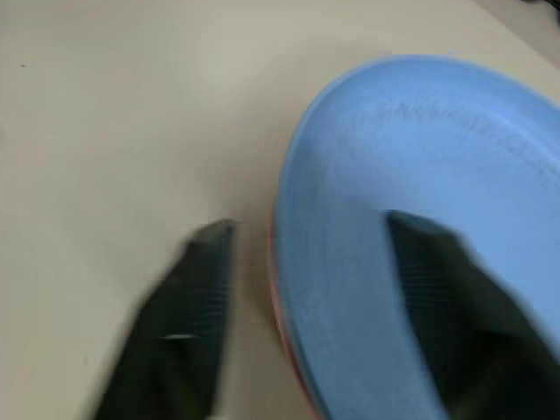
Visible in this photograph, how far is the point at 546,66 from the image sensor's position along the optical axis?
307 mm

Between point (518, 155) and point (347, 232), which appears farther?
point (518, 155)

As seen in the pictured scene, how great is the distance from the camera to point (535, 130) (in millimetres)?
192

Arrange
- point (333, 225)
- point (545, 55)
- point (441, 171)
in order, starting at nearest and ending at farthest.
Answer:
point (333, 225) < point (441, 171) < point (545, 55)

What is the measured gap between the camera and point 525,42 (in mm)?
318

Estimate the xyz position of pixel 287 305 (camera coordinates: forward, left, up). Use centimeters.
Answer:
(9.3, -0.2, -2.5)

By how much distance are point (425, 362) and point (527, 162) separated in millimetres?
165

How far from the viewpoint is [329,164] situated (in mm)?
143

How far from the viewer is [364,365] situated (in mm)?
107

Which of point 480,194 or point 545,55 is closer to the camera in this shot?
point 480,194

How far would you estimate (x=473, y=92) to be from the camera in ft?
0.601

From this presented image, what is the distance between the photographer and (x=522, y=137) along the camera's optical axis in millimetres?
192

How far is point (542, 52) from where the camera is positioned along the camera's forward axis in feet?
1.047

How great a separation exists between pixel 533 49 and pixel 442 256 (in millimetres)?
349

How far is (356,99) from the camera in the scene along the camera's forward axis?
15.3cm

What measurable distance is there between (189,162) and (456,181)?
131 mm

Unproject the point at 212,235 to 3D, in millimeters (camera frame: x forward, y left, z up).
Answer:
(87, 17, -6)

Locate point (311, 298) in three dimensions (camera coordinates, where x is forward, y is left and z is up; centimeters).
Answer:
(11.2, -1.0, -2.8)

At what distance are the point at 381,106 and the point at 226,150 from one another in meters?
0.076

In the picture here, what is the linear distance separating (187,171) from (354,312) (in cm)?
9.2

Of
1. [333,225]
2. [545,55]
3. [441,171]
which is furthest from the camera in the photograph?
[545,55]

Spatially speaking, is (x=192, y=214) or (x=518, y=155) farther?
(x=518, y=155)

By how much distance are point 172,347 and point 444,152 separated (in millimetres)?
164
